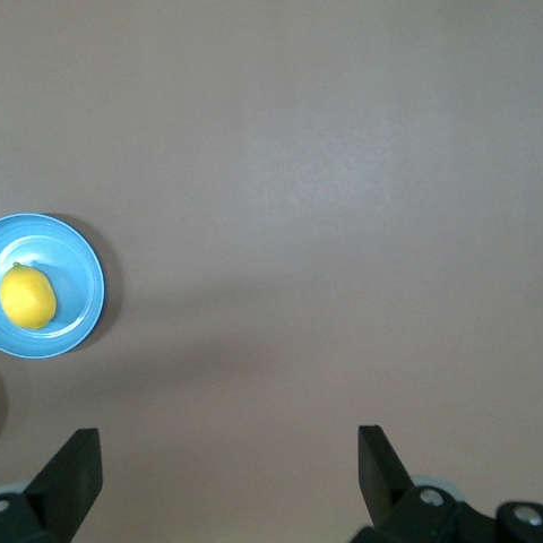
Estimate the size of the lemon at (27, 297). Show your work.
Actual size: about 7.4 cm
Opposite edges: (0, 284), (54, 311)
Size in pixels = sqrt((54 - 0)^2 + (311 - 284)^2) = 60 px
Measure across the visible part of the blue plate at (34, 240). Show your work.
Actual size: about 19.6 cm
Opposite edges: (31, 214), (31, 358)
Size in pixels = 358 - 214 = 144 px
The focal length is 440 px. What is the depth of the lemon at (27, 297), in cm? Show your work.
Distance = focal length * actual size / size in pixels = 440 * 7.4 / 60 = 54.3 cm
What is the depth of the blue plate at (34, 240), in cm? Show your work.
Distance = focal length * actual size / size in pixels = 440 * 19.6 / 144 = 59.9 cm
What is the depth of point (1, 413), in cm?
63.1
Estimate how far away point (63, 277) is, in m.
0.60
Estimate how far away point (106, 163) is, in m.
0.59
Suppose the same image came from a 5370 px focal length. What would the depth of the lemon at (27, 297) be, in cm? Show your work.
Distance = focal length * actual size / size in pixels = 5370 * 7.4 / 60 = 662.3 cm
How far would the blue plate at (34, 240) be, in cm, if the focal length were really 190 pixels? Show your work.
Distance = focal length * actual size / size in pixels = 190 * 19.6 / 144 = 25.9 cm
